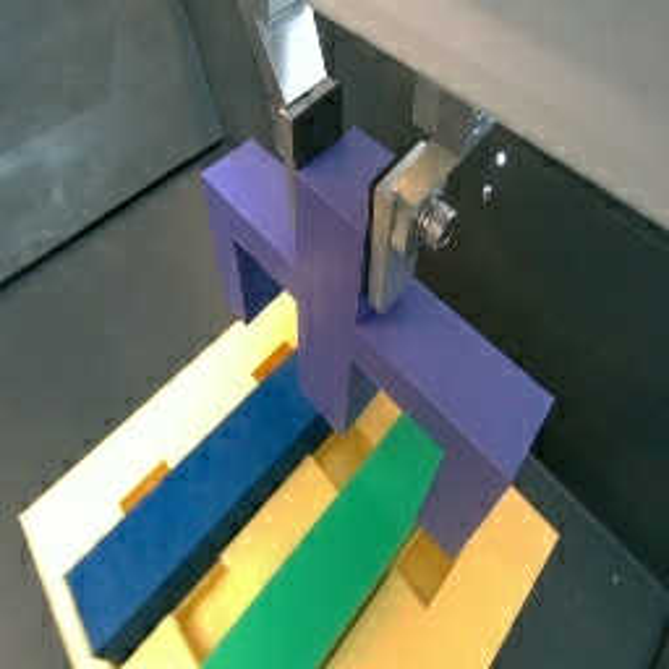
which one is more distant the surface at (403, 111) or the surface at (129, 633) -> The surface at (403, 111).
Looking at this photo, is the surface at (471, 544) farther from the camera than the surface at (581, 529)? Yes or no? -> No.
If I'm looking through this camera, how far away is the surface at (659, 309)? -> ~22.9 centimetres.
